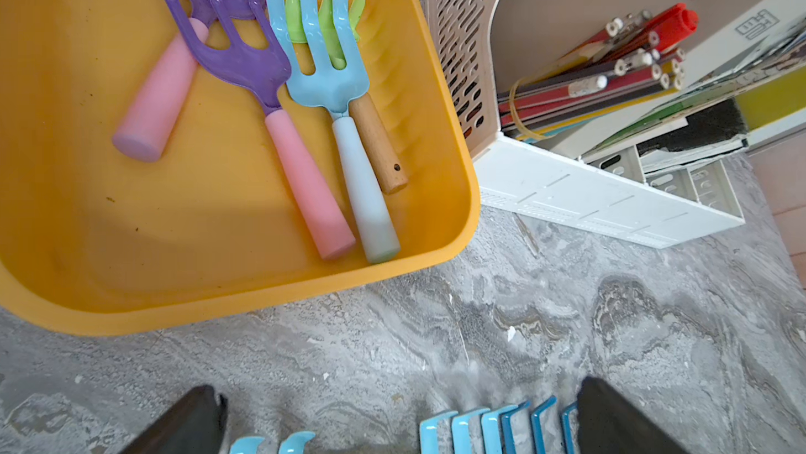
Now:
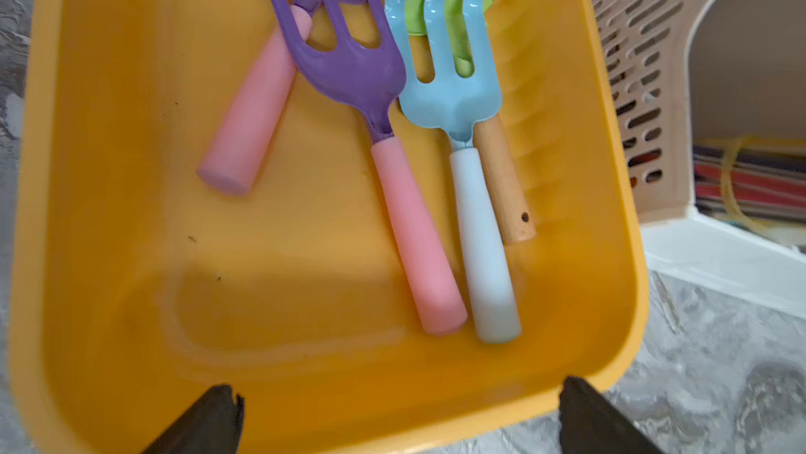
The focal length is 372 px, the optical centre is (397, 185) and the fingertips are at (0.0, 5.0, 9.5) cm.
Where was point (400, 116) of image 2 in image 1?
[289, 99]
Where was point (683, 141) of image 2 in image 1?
[491, 92]
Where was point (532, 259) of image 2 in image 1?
[408, 201]
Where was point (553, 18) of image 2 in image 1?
[401, 27]
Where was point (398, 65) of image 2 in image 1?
[283, 62]
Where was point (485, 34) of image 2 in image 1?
[354, 41]
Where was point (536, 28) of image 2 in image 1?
[391, 35]
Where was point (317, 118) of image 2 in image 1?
[219, 102]
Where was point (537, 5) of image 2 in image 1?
[389, 19]
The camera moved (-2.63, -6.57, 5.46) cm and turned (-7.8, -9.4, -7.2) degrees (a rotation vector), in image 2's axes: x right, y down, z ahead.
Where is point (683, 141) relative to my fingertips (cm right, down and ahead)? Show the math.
Same point in image 1: (491, 92)
Lens distortion: small
With the camera's turn undone = (491, 92) rotated by (7.8, 9.4, 7.2) degrees = (581, 46)
Shift in x = 581 - 683 = -102 px
Pixels from centre = 581 - 397 = 184 px
Depth = (focal length * move right - pixels from centre * move ahead) / shift = (372 * (-2.63) - 184 * 5.46) / (-102) = (-978.36 - 1004.64) / (-102) = -1983 / (-102) = 19.4 cm
Right of the camera = (x - centre x) * depth / focal length = (683 - 397) * 19.4 / 372 = 14.9 cm
Down from the camera = (y - centre y) * depth / focal length = (141 - 185) * 19.4 / 372 = -2.3 cm
From the fingertips = (right, down, depth) - fingertips = (14.9, -2.3, 19.4) - (0.0, 5.0, 9.5) = (14.9, -7.3, 9.9) cm
Would the fingertips close on that exact spot? no
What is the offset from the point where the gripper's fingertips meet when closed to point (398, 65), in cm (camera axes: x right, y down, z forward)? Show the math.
Same point in image 1: (283, 62)
Lens distortion: small
With the camera's turn undone = (283, 62) rotated by (7.8, 9.4, 7.2) degrees = (362, -2)
Shift in y = -2 - 65 = -67 px
Pixels from centre = -2 - 185 = -187 px
Depth = (focal length * move down - pixels from centre * move ahead) / shift = (372 * (-6.57) - (-187) * 5.46) / (-67) = (-2444.04 - (-1021.02)) / (-67) = -1423.02 / (-67) = 21.2 cm
Right of the camera ~ 0.0 cm
Down from the camera ~ -6.4 cm
From the fingertips = (right, down, depth) - fingertips = (0.0, -6.4, 21.2) - (0.0, 5.0, 9.5) = (0.0, -11.4, 11.7) cm
Would the fingertips close on that exact spot? no
